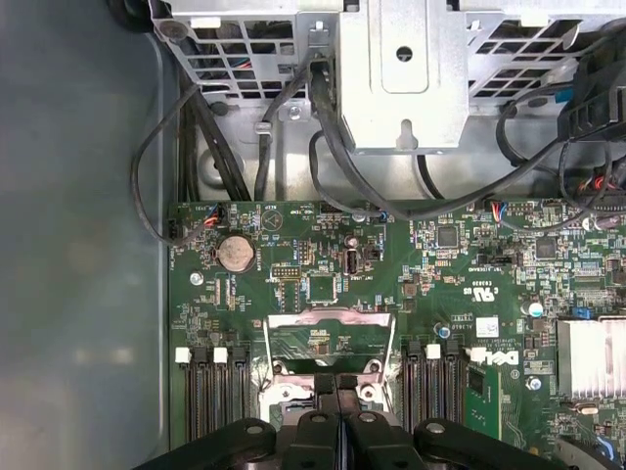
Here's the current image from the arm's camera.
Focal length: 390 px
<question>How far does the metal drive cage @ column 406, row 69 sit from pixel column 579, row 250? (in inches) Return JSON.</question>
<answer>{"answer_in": 6.4}</answer>
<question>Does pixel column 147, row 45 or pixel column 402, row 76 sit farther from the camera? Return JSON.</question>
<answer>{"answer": "pixel column 147, row 45"}</answer>
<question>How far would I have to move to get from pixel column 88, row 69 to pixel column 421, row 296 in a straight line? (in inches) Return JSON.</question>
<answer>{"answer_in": 7.7}</answer>
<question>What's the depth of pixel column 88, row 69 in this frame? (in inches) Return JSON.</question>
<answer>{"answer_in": 5.8}</answer>
